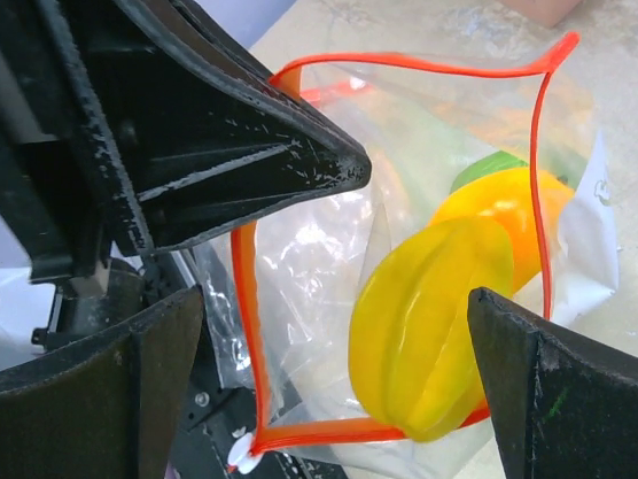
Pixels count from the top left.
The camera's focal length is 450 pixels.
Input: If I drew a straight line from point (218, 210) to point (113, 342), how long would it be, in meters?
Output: Roughly 0.062 meters.
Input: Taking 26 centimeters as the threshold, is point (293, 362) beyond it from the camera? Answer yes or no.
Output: Yes.
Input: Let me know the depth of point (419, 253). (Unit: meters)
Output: It's 0.182 meters away.
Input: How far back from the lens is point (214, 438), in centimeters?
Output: I'd estimate 42.5 centimeters.
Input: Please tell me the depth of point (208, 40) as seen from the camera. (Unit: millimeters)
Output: Point (208, 40) sits about 121 millimeters away.
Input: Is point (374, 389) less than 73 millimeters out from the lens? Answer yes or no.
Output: No.
